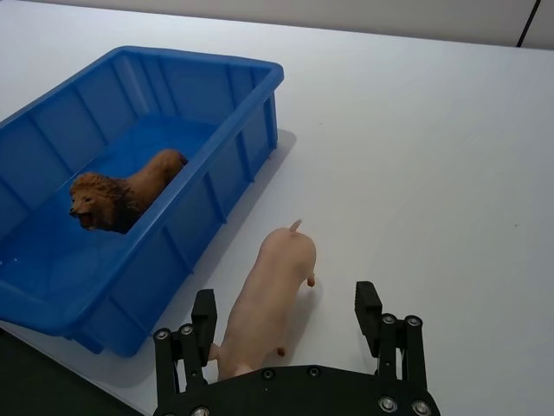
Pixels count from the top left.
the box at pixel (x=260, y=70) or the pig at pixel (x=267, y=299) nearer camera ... the pig
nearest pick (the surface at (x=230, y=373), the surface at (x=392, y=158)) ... the surface at (x=230, y=373)
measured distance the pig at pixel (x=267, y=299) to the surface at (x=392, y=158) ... 7.3 inches
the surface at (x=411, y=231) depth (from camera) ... 9.7 inches
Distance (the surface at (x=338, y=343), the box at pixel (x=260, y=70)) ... 8.5 inches
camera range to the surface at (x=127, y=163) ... 12.6 inches
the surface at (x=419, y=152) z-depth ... 11.8 inches
